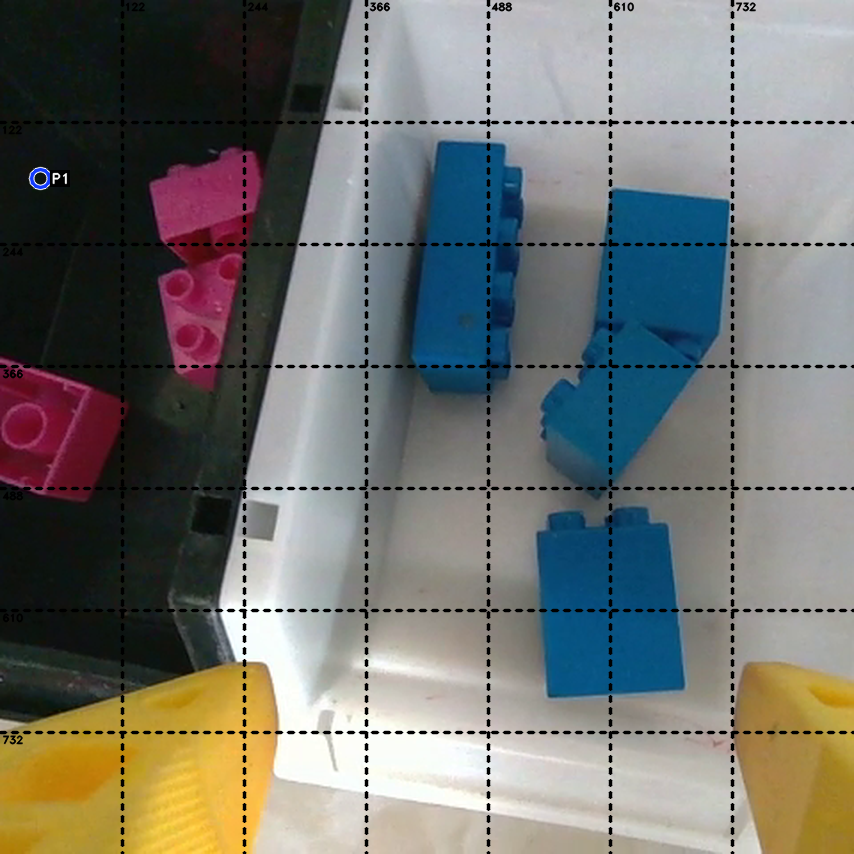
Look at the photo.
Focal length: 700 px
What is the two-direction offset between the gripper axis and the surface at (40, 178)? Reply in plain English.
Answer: 141 millimeters to the left and 51 millimeters up should do it.
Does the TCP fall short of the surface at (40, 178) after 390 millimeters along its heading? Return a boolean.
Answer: False
